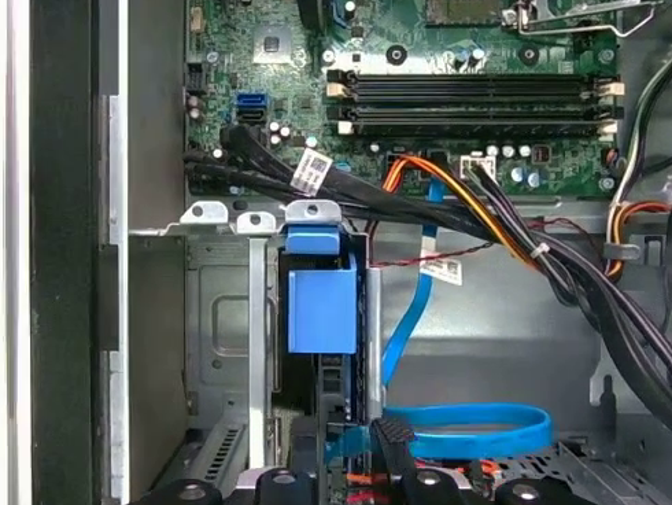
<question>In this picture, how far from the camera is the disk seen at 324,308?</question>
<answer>Approximately 17.2 cm.</answer>
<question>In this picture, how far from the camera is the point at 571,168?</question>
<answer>Approximately 31.3 cm.</answer>
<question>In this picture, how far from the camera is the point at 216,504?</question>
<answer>Approximately 10.8 cm.</answer>
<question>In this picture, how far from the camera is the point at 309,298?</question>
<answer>Approximately 17.2 cm.</answer>
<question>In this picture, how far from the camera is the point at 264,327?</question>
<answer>Approximately 17.5 cm.</answer>
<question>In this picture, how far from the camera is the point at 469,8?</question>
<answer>Approximately 30.8 cm.</answer>
